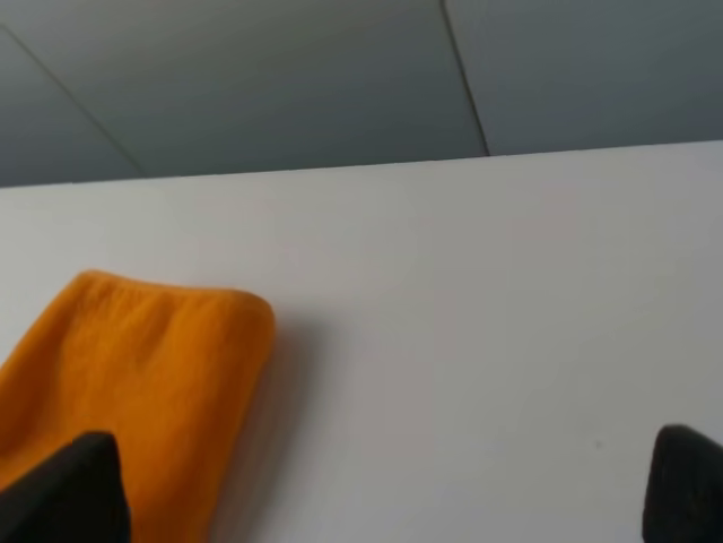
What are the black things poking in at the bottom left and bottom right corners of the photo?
gripper fingers
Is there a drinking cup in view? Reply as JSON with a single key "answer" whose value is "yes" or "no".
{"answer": "no"}
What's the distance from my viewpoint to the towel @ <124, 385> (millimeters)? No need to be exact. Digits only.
428
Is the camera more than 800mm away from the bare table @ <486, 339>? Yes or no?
No.
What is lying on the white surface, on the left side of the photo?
an orange cloth
